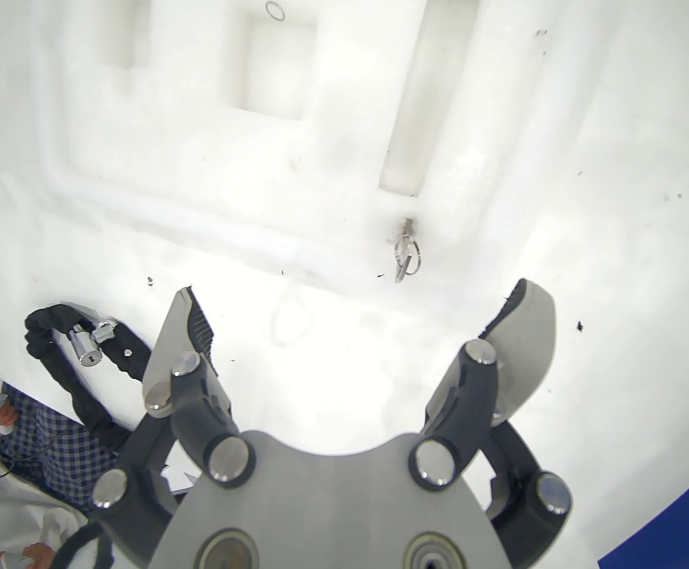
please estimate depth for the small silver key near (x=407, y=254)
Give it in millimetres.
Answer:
It's 152 millimetres away.
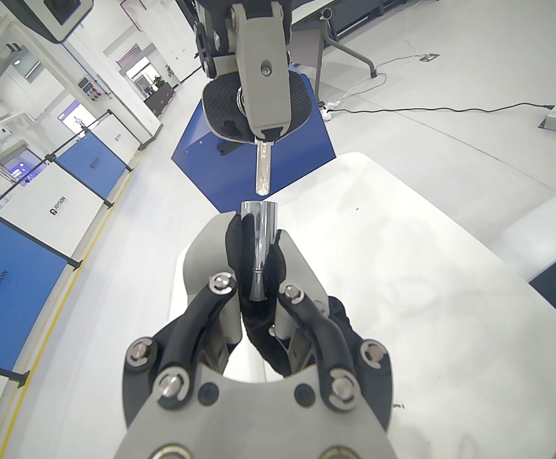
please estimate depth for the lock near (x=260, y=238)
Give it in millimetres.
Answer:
It's 108 millimetres away.
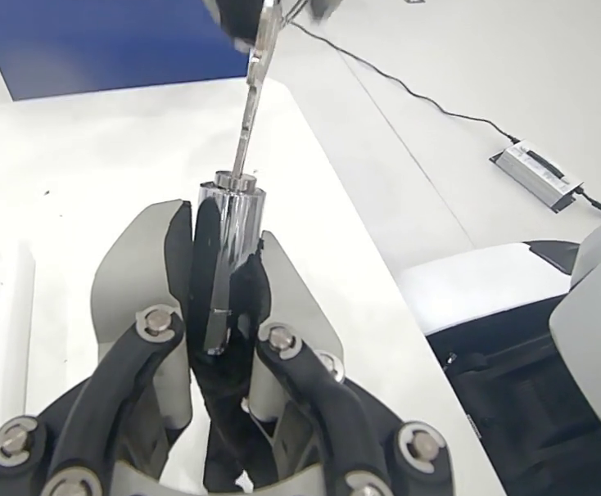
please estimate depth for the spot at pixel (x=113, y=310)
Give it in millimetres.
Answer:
It's 83 millimetres away.
